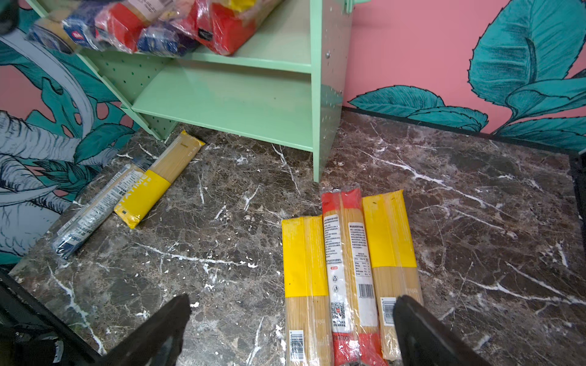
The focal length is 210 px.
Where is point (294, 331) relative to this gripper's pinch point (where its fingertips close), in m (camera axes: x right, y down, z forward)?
(0.007, 0.169, 0.243)

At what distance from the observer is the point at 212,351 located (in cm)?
36.8

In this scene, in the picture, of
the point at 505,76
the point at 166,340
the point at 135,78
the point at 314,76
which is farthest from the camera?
the point at 135,78

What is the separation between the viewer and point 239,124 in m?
0.439

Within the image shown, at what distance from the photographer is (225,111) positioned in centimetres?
46.3

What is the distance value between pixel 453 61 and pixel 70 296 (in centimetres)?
95.2

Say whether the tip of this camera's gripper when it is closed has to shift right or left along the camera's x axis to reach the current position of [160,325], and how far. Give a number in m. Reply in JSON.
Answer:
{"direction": "left", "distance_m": 0.047}

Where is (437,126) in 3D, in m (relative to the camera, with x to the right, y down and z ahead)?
(0.379, -0.151, 0.531)

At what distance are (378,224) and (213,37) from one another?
0.393 meters

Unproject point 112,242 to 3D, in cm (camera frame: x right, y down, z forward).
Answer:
(-42.7, 12.1, 49.3)

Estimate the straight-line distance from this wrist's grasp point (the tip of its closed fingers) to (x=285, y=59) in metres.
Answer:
0.268

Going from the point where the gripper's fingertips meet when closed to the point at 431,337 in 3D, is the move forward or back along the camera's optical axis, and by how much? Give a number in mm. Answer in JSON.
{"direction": "back", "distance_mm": 30}

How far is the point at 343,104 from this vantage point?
0.627 meters

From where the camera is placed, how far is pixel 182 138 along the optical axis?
58.0 centimetres

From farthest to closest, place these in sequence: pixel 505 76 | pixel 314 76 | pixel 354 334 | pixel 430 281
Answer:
pixel 505 76 → pixel 430 281 → pixel 354 334 → pixel 314 76

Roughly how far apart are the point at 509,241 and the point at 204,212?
2.071 ft

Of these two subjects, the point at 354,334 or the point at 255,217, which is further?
the point at 255,217

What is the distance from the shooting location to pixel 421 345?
0.231 feet

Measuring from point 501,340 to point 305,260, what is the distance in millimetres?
327

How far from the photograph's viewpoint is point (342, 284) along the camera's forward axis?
1.193ft

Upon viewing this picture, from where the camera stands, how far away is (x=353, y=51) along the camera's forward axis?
500mm

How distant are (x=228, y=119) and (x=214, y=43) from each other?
7.46 inches

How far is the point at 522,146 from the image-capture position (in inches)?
18.48

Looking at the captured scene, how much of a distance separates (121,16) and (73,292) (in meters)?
0.527

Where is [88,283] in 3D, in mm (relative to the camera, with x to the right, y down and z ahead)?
(-449, 195, 456)

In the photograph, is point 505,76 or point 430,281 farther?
point 505,76
